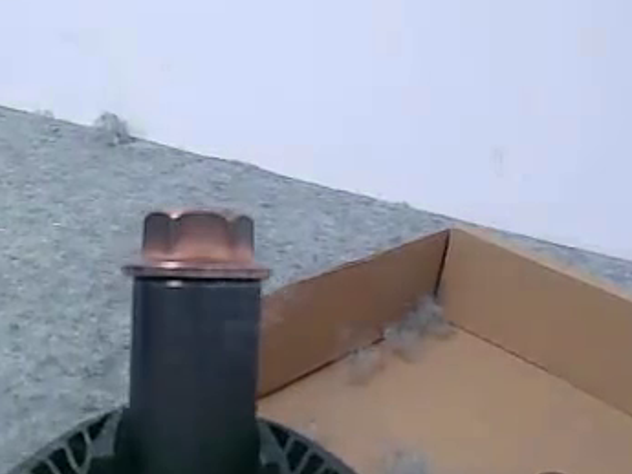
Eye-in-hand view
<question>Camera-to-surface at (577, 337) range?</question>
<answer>about 12.4 inches</answer>
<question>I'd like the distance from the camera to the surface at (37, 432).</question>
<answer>about 10.2 inches</answer>
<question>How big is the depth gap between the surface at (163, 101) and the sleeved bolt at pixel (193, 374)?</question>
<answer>about 16.3 inches</answer>
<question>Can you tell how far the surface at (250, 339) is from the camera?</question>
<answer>about 4.5 inches</answer>
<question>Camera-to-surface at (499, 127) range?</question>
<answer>about 17.4 inches</answer>
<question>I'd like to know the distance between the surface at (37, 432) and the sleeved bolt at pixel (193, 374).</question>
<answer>about 6.8 inches</answer>
